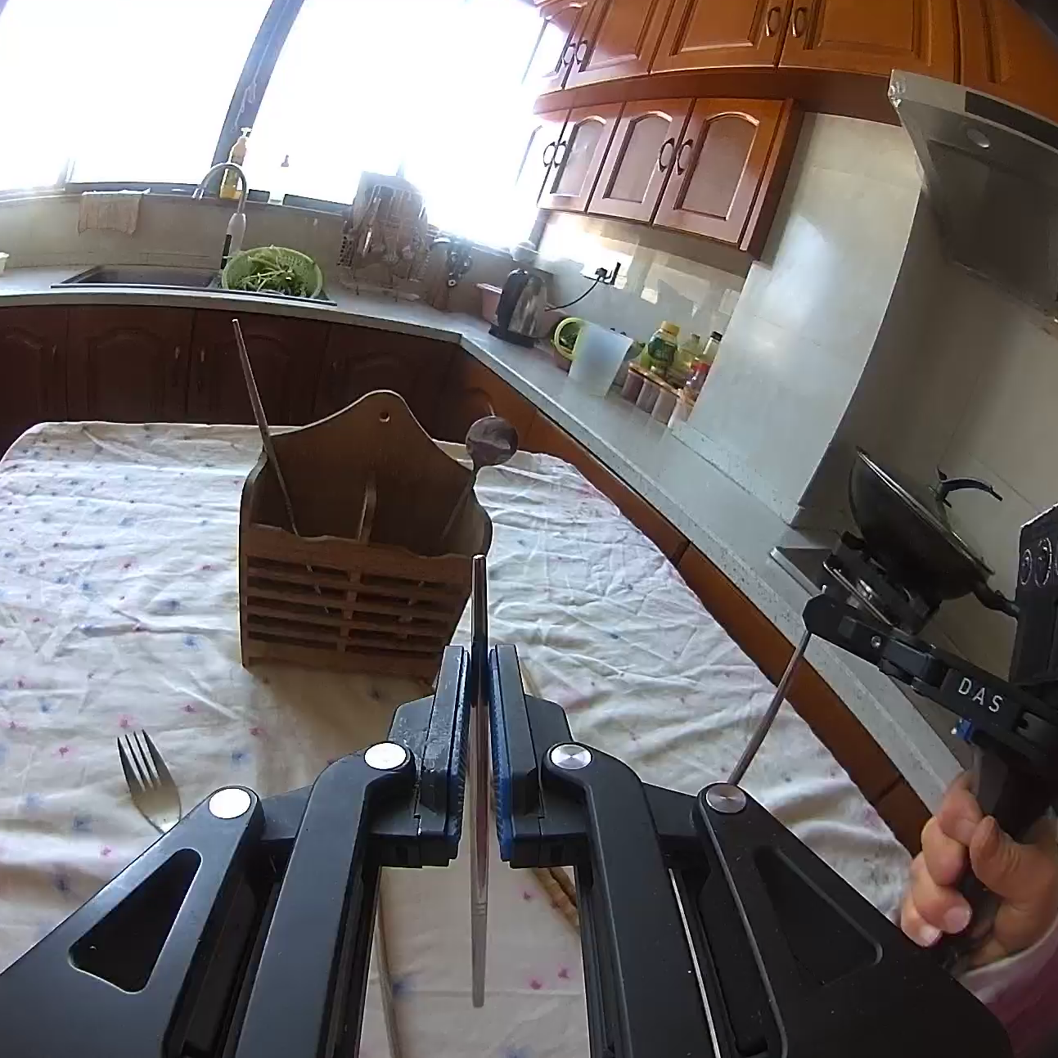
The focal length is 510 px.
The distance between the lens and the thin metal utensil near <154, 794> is 21cm.
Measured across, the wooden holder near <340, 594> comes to 15cm.
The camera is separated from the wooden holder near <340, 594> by 30cm.
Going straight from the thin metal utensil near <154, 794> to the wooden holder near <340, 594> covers 17cm.
